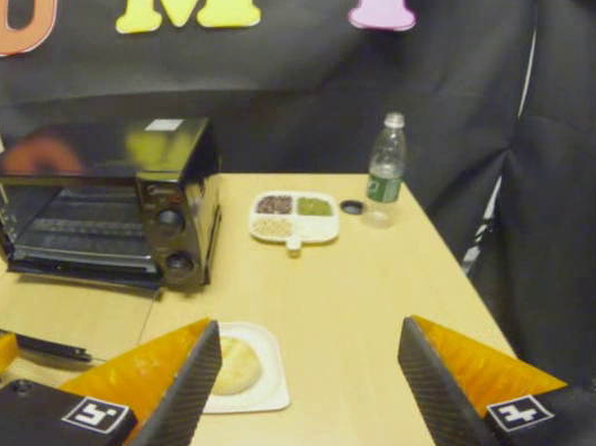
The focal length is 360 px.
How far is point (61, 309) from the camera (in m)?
0.41
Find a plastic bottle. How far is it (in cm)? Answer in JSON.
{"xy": [386, 160], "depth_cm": 56.4}
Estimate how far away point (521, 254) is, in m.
0.86
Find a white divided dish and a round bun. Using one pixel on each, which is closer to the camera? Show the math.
White divided dish: pixel (281, 227), depth ≈ 59.7 cm
Round bun: pixel (241, 371), depth ≈ 36.1 cm
Compare the depths: 36.1 < 59.7
Closer: round bun
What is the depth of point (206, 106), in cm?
80.2
